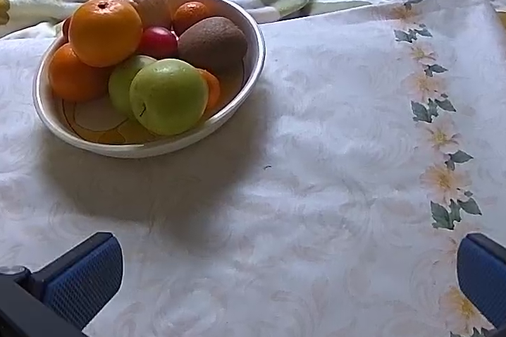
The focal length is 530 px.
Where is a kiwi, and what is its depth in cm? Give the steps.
Position in the image: (213, 44)
Opposite edges: (182, 34), (245, 52)
Apparent size = √((245 − 182)² + (52 − 34)²) = 66 px
Real size ≈ 5.5 cm
Distance from the camera = focal length × real size ÷ apparent size = 530 × 5.5 ÷ 66 = 44.2 cm
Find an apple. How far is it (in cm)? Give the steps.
Position in the image: (166, 92)
Opposite edges: (130, 97), (207, 97)
Apparent size = 207 − 130 = 77 px
Real size ≈ 5.4 cm
Distance from the camera = focal length × real size ÷ apparent size = 530 × 5.4 ÷ 77 = 37.2 cm
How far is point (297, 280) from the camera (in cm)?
32.3
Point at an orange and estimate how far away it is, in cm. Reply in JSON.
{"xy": [103, 34], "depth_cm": 37.1}
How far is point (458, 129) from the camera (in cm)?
40.2
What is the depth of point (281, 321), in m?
0.304
